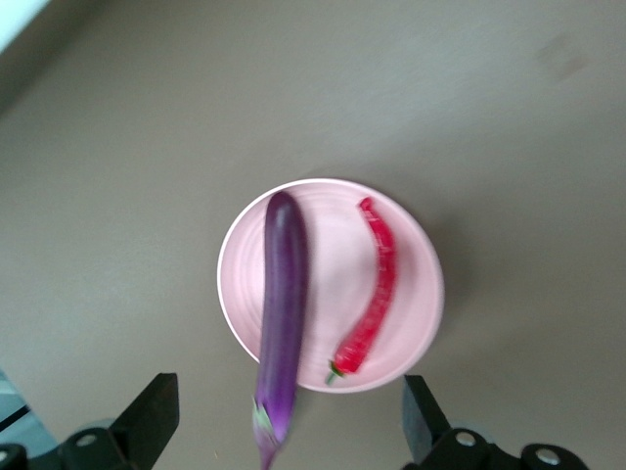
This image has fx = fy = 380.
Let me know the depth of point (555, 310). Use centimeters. About 31.6 cm
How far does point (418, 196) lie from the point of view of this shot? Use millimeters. About 318 mm
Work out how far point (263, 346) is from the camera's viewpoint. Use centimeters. About 33.0 cm
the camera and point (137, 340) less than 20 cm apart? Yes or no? No
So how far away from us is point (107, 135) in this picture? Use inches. About 14.4 in
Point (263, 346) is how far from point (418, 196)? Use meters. About 0.185 m
